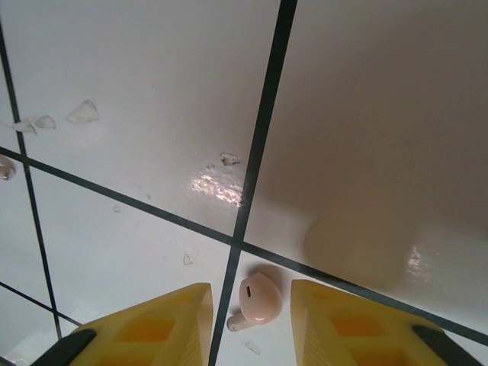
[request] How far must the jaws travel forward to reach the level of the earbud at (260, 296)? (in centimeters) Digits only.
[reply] 1
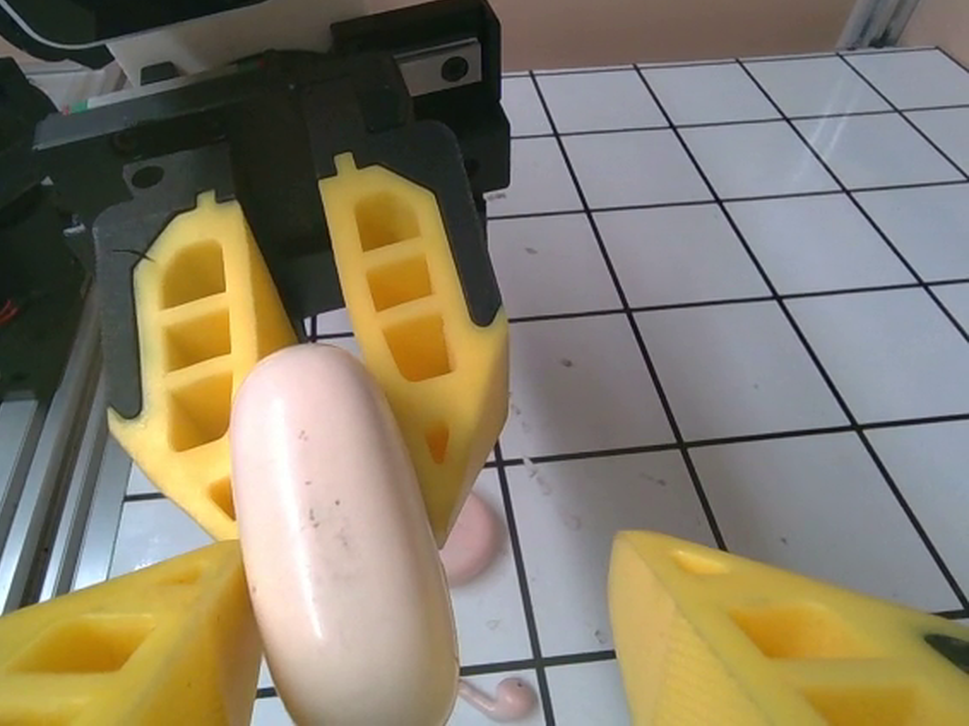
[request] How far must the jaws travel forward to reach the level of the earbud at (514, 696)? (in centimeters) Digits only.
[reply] 11
